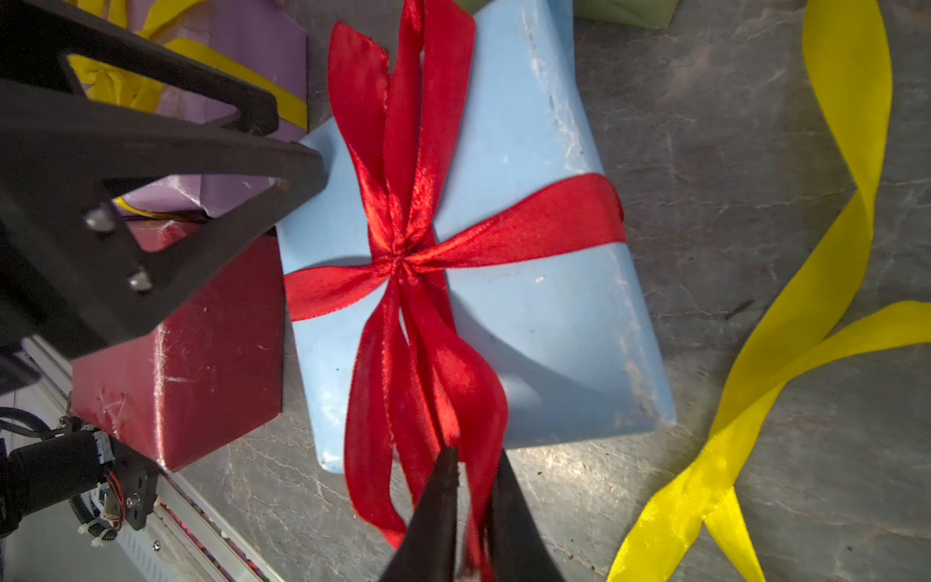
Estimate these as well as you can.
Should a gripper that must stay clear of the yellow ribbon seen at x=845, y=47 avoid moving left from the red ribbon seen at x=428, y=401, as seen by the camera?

No.

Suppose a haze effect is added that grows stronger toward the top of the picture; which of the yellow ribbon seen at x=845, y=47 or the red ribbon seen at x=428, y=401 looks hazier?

The yellow ribbon.

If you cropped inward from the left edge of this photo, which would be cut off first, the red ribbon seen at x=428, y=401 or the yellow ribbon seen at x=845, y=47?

The red ribbon.

